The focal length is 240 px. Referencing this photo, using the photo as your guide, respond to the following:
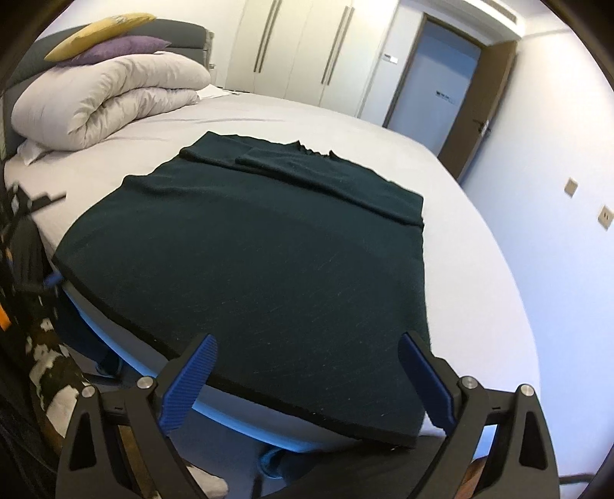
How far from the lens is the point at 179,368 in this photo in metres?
0.08

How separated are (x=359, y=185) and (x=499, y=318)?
340 millimetres

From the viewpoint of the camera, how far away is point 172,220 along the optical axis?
0.25m

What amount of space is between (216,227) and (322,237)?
12.9 centimetres

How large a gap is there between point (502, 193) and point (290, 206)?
1955 millimetres

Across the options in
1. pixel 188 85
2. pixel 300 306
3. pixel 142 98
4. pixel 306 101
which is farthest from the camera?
pixel 306 101

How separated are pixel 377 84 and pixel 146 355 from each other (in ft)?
9.95

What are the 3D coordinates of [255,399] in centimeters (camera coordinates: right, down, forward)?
(-3.6, 9.7, 14.5)

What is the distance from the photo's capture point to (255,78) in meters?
2.04

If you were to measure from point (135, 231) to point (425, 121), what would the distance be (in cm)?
374.0

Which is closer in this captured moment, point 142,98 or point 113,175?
point 113,175

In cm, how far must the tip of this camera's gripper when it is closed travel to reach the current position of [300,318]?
7.2

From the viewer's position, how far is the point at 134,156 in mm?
379

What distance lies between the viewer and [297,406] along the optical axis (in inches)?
5.77

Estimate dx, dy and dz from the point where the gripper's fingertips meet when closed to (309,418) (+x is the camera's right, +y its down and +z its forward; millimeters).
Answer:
(1, 75, 14)

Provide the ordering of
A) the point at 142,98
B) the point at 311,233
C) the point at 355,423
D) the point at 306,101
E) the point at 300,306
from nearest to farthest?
1. the point at 355,423
2. the point at 300,306
3. the point at 311,233
4. the point at 142,98
5. the point at 306,101

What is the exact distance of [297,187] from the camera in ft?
1.24

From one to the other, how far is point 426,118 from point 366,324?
3.69 meters

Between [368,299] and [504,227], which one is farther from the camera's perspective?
[504,227]

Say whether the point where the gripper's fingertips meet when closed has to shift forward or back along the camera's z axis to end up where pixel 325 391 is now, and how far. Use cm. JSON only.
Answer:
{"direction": "forward", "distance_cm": 2.9}

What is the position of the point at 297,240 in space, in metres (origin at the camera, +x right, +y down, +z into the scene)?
(-0.011, -0.026, 0.276)

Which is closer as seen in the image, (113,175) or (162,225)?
(162,225)

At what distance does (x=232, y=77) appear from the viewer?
2.06 m

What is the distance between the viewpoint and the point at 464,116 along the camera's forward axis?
192.2 cm

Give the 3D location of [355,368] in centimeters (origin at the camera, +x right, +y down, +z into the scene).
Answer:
(3.9, 8.5, 17.6)

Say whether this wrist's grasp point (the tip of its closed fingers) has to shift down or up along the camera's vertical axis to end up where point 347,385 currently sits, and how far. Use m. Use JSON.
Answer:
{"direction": "down", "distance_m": 0.058}

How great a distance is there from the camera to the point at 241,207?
0.30 m
